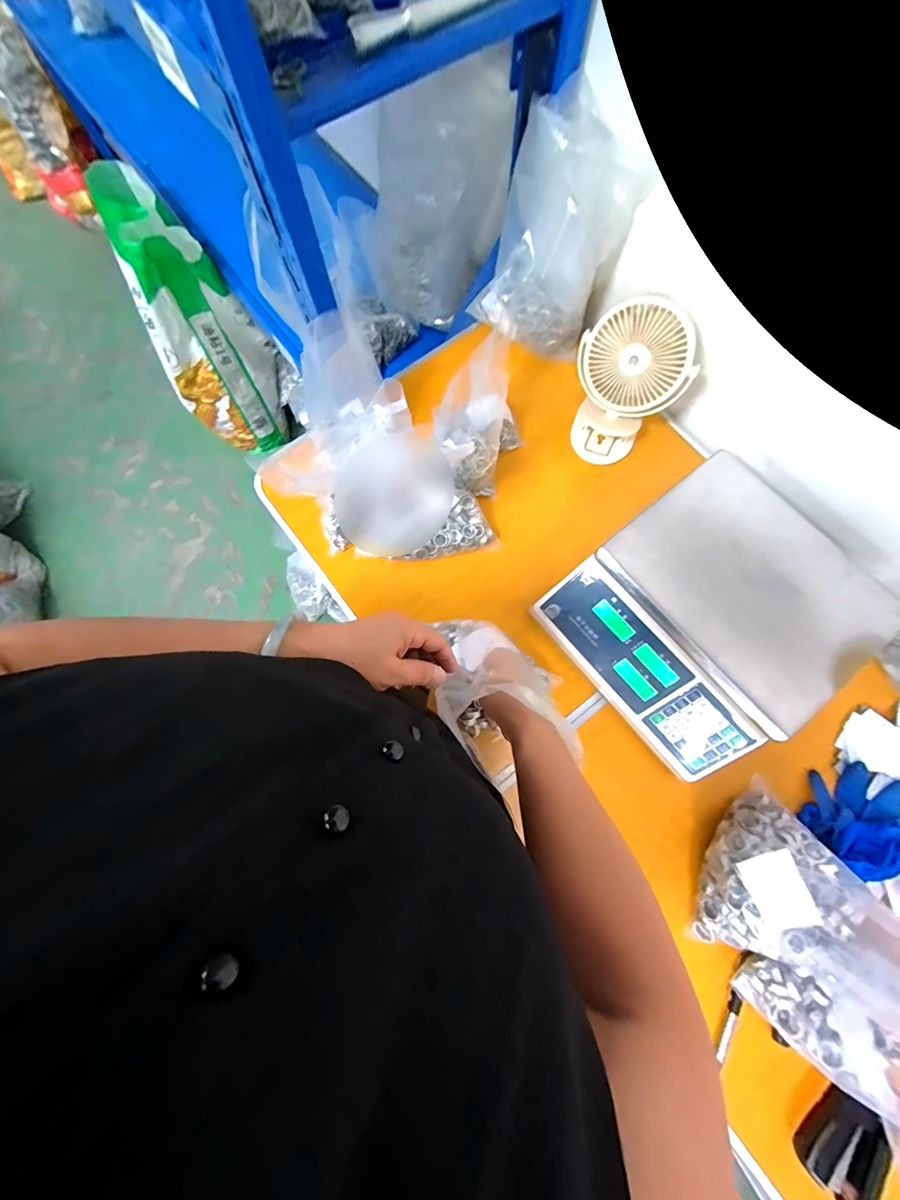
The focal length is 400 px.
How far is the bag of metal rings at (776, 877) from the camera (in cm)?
46.0
